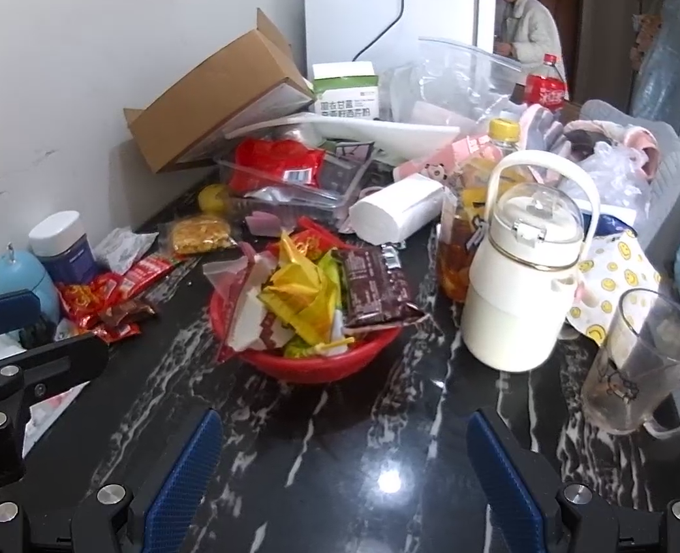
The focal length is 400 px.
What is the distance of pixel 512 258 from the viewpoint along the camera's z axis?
0.952ft

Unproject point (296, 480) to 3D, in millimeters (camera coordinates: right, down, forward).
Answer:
(-33, 149, 268)

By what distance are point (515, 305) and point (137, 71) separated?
642mm

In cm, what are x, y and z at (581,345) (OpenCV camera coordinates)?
(25.9, 7.0, 37.0)

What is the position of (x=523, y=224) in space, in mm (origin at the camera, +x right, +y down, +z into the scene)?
(133, -40, 271)

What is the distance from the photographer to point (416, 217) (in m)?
0.52

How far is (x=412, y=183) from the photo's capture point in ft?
1.83

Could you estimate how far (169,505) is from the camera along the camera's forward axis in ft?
0.24

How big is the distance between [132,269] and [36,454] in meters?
0.28

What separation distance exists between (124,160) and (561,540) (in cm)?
68.5

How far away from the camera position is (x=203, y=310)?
43.1cm

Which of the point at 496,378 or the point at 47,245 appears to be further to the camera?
the point at 47,245

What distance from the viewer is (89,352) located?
12.9 cm

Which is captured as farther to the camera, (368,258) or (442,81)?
(442,81)

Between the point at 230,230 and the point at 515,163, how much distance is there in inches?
15.84

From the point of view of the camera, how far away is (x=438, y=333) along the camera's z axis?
396 millimetres

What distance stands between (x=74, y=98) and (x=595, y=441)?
2.397 ft

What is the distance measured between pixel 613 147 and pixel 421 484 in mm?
524

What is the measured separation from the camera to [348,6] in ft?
2.90

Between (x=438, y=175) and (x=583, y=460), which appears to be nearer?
(x=583, y=460)

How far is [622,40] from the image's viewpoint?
2.06 m

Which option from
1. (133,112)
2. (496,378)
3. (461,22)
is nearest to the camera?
(496,378)

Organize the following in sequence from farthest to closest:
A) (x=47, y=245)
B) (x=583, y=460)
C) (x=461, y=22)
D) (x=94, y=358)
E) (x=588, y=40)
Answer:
(x=588, y=40)
(x=461, y=22)
(x=47, y=245)
(x=583, y=460)
(x=94, y=358)
